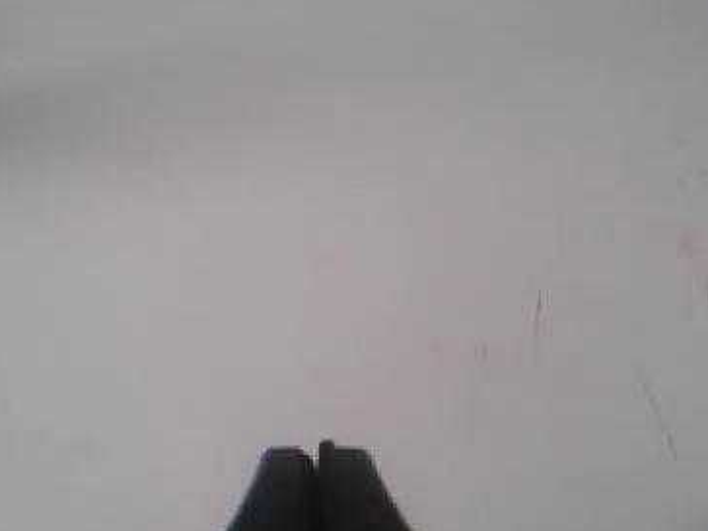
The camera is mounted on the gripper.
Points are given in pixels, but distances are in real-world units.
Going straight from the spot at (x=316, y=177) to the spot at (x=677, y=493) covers twenty-three centimetres.
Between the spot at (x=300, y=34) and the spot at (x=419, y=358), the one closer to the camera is the spot at (x=419, y=358).
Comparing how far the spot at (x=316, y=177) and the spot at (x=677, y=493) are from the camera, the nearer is the spot at (x=677, y=493).
